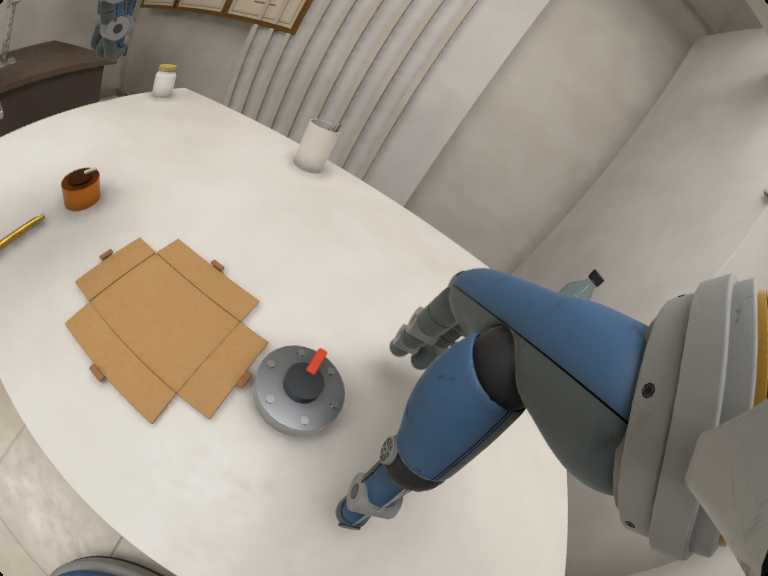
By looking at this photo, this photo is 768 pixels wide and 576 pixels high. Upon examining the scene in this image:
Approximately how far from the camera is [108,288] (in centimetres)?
21.4

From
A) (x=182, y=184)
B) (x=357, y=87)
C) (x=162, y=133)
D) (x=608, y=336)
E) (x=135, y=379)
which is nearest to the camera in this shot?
(x=608, y=336)

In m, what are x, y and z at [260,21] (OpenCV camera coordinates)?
(-0.757, -1.633, 1.103)

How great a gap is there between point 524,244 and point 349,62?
1497mm

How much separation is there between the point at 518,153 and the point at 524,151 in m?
0.038

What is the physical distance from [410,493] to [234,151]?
685 millimetres

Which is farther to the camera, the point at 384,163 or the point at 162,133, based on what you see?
the point at 384,163

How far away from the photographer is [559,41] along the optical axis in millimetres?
930

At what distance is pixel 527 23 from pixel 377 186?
49.79 inches

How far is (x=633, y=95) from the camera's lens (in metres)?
0.922

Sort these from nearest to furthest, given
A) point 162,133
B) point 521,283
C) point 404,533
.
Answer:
point 521,283 → point 404,533 → point 162,133

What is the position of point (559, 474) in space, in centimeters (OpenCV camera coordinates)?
(30.3, 32.3, 35.9)

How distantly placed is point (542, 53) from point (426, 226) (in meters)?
1.357

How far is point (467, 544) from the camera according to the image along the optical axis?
225mm

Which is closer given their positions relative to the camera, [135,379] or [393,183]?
[135,379]

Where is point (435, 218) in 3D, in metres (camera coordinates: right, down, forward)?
(0.322, -0.435, 1.744)

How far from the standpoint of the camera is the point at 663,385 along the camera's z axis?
4.2cm

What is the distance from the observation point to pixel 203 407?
0.210m

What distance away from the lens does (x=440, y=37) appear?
103.3cm

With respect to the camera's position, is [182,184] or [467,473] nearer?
[467,473]

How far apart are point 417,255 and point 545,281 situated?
0.971m

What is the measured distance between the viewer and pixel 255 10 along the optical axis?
1.064 metres

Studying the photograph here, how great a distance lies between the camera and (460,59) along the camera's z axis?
1078 mm
